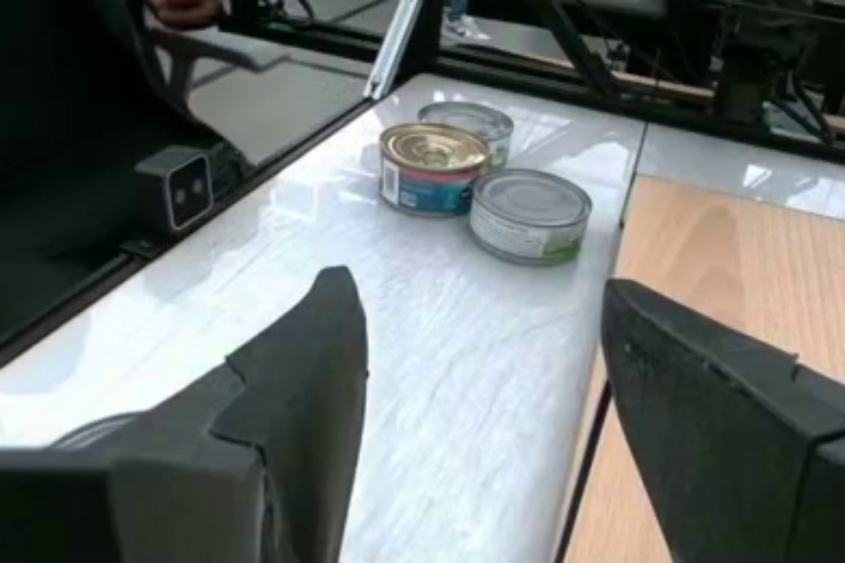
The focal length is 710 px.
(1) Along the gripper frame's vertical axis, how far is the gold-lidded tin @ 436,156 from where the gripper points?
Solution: 11.2 centimetres down
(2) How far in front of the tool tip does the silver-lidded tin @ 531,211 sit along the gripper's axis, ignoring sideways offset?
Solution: ~35.3 centimetres
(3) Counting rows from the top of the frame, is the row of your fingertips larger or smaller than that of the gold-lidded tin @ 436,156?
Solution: larger
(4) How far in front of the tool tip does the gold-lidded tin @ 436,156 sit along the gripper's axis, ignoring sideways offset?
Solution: ~40.7 centimetres
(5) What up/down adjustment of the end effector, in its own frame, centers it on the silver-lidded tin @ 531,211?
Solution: 13.4 centimetres down
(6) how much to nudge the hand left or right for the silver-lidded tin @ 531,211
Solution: 6.5 centimetres to the right
